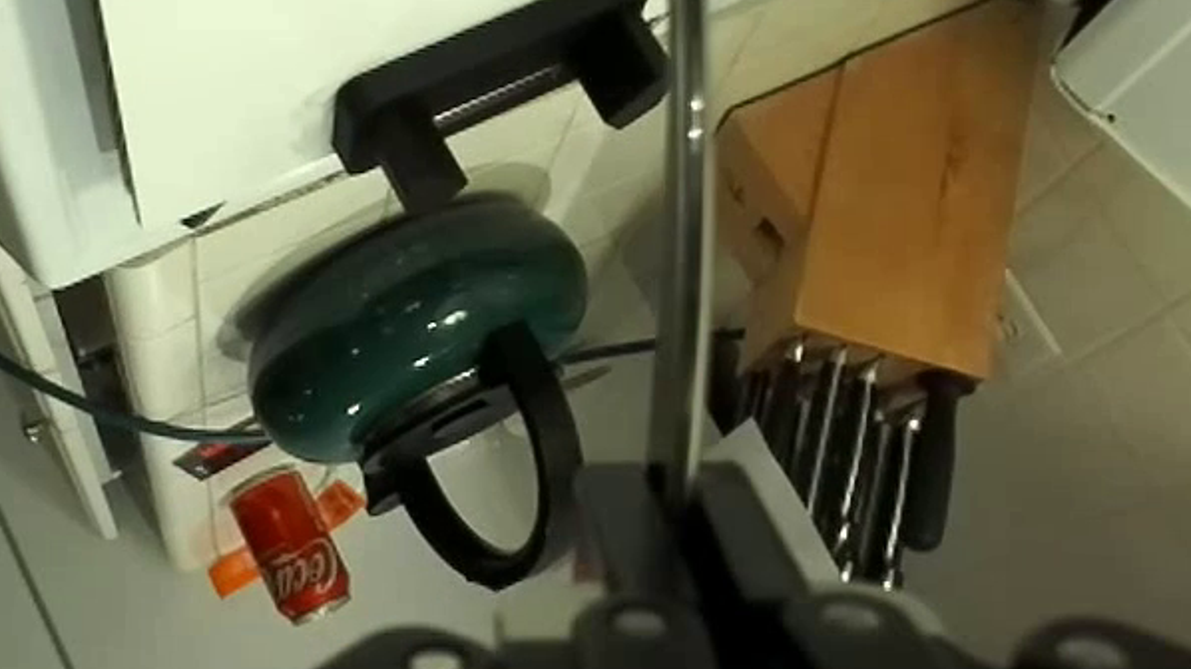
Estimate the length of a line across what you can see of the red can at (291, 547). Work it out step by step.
Real size: about 12.8 cm
Opposite edges: (258, 477), (323, 614)
Apparent size = sqrt((323 - 258)^2 + (614 - 477)^2) = 152 px
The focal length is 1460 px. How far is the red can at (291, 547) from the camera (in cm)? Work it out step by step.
Distance = focal length * real size / apparent size = 1460 * 12.8 / 152 = 122.9 cm
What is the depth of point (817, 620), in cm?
12.8
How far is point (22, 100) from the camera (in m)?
0.540
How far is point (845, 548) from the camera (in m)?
0.859
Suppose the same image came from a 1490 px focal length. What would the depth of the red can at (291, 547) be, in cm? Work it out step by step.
Distance = focal length * real size / apparent size = 1490 * 12.8 / 152 = 125.5 cm
